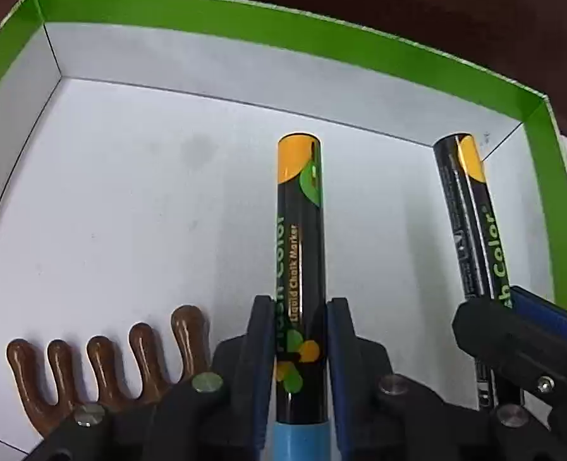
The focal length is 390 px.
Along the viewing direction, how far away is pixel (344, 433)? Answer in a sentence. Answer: The z-distance from the camera to pixel (344, 433) is 7.0 cm.
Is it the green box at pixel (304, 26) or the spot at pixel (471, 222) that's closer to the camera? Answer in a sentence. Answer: Of the green box at pixel (304, 26) and the spot at pixel (471, 222), the camera is closer to the spot at pixel (471, 222).
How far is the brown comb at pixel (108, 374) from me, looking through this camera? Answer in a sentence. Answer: The brown comb at pixel (108, 374) appears at a camera distance of 13.7 cm.
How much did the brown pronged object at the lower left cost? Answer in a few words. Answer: Can't tell from the photo
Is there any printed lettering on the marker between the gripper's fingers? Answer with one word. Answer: Yes
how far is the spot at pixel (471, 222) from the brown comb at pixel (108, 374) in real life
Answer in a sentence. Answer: Taking depth into account, the brown comb at pixel (108, 374) and the spot at pixel (471, 222) are 14.5 cm apart.
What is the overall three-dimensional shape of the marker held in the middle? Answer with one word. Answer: Cylinder
